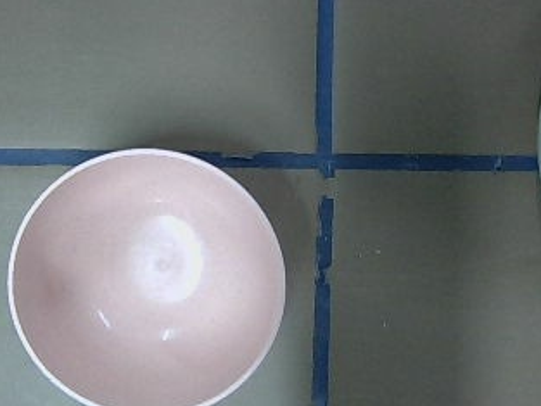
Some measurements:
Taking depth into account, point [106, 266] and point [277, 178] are 0.117 metres apart.
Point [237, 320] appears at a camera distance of 0.463 metres.
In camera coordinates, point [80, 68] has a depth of 0.480 metres.
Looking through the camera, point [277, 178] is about 0.489 metres away.
